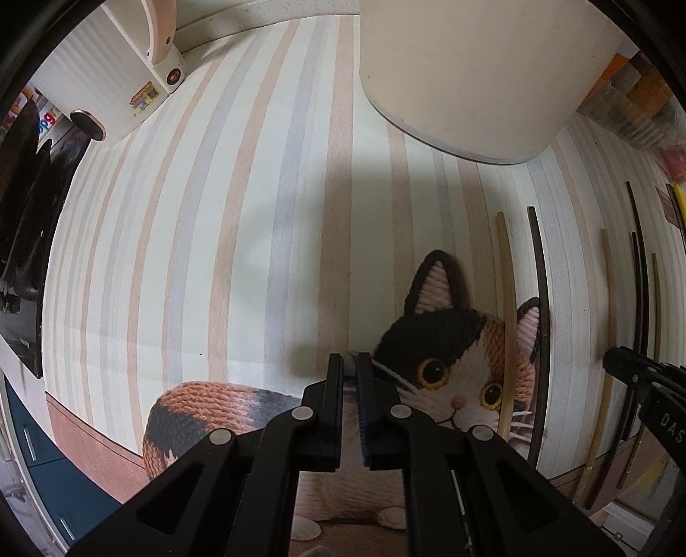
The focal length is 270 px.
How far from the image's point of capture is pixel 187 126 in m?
0.175

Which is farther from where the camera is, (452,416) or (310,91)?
(310,91)

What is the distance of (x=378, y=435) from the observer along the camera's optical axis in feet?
0.218

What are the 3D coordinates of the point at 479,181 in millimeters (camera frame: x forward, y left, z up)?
(156, -94, 68)

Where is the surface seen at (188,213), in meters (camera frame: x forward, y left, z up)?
(0.161, 0.110, 0.047)

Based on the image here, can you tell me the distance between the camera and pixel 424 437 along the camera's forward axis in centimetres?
5.9

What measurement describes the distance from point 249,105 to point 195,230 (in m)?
0.115

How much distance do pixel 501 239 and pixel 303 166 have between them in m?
0.139

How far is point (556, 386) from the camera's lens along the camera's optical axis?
127 millimetres

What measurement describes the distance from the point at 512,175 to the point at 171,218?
25.2 centimetres

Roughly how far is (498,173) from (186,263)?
22.6 centimetres

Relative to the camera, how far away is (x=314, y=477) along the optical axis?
0.125 m

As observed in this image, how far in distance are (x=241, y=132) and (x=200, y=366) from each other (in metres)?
0.171

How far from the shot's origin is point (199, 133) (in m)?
0.173

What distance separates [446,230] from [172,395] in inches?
8.29

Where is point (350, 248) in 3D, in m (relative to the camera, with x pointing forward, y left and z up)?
(0.152, -0.004, 0.018)

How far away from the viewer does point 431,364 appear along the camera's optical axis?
138mm

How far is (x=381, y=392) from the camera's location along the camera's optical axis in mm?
87

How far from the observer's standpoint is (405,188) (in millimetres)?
158
